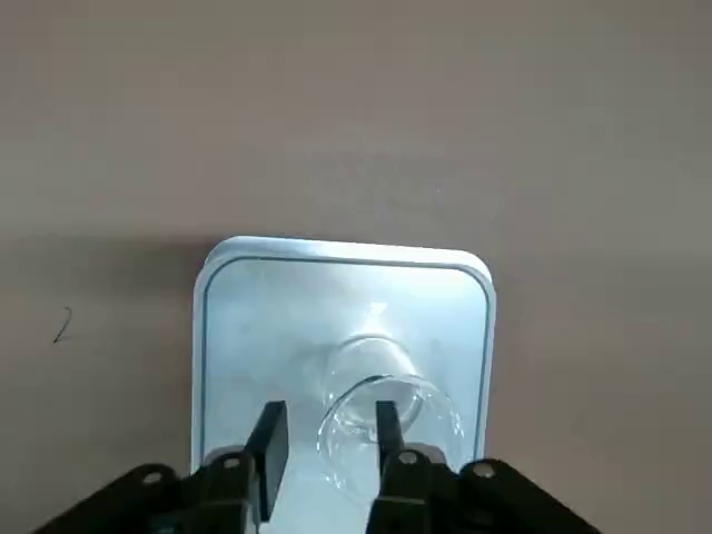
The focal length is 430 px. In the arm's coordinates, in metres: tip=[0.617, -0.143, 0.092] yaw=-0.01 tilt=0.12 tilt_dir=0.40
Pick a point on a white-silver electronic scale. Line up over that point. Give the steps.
White-silver electronic scale: at (235, 334)
Where the gripper would land: (327, 375)
Offset right in the image ≈ -0.043 m
Offset up in the image ≈ 0.022 m
Image right, in the arm's axes = (cos(yaw), sin(yaw)) = (cos(-0.01), sin(-0.01)) = (1.000, -0.010)
Image up, in the arm's axes = (-sin(yaw), cos(yaw)) = (0.010, 1.000)
Move = offset right × image right + offset up × image up = -0.043 × (1.000, -0.010) + 0.022 × (0.010, 1.000) = (-0.043, 0.022) m
Goal = tip + move = (0.617, -0.143) + (-0.043, 0.022) = (0.574, -0.121) m
Distance to move = √((-0.043)² + 0.022²) = 0.048 m
Lined up before the move (within 0.02 m)? 0.048 ≥ 0.02, so no
